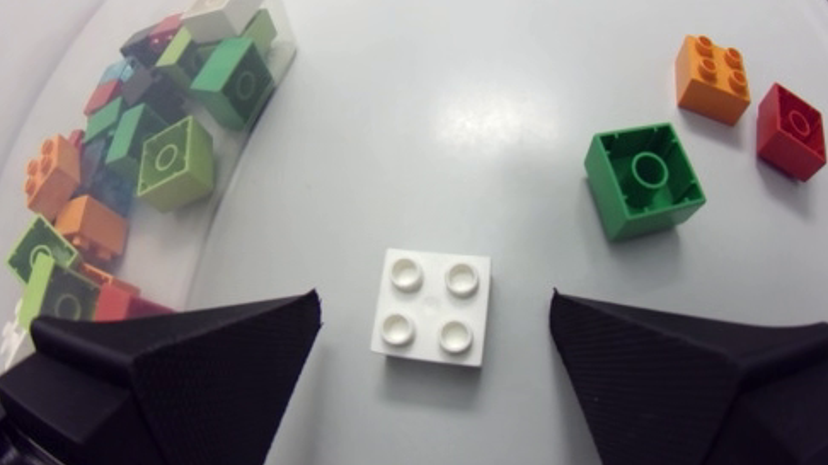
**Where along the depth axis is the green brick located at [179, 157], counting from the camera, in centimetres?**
12.3 cm

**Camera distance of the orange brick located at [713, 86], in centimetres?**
12.5 cm

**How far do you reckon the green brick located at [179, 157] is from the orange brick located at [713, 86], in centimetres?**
21.4 cm

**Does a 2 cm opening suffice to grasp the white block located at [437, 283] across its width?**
no

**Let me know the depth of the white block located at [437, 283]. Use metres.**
0.107 m

